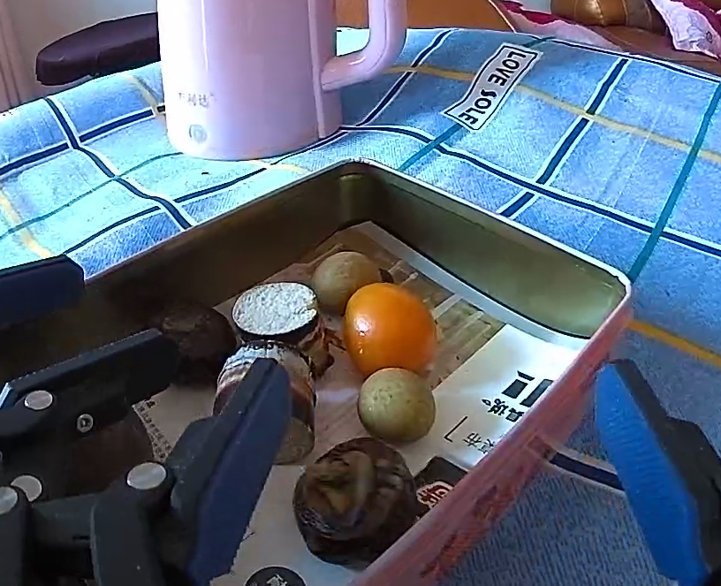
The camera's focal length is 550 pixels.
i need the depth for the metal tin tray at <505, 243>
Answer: around 21.3 cm
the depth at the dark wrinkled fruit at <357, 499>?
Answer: around 13.9 cm
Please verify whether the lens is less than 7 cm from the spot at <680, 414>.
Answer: no
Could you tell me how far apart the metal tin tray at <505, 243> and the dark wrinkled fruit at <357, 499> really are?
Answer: around 12.2 cm
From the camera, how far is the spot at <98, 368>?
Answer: around 12.7 cm
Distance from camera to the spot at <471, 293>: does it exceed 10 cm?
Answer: yes
